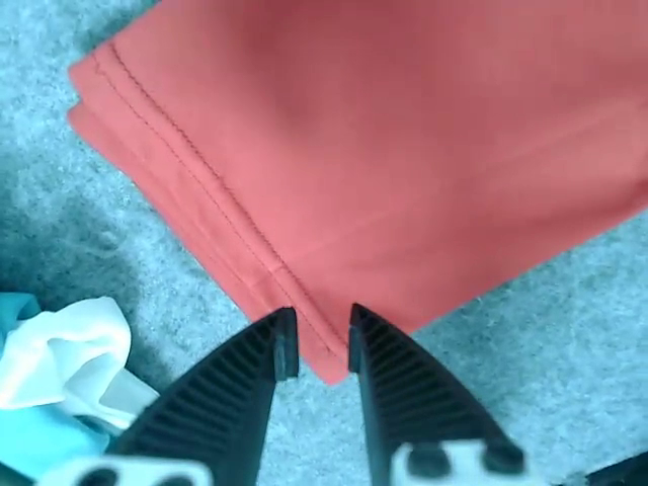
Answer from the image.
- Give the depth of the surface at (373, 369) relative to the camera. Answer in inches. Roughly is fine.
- 4 in
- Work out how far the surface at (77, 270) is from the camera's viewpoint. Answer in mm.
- 191 mm
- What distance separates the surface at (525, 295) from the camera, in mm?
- 207 mm
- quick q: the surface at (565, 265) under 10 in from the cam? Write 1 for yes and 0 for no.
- 1
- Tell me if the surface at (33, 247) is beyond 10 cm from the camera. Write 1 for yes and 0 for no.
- 1
